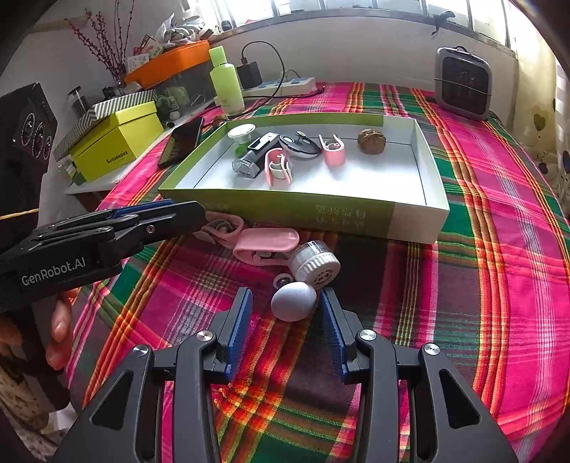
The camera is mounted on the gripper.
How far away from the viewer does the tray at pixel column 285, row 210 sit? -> roughly 15.4 cm
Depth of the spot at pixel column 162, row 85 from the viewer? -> roughly 44.6 cm
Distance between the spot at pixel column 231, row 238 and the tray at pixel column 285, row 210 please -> roughly 4.4 cm
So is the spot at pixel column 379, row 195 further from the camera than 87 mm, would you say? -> yes
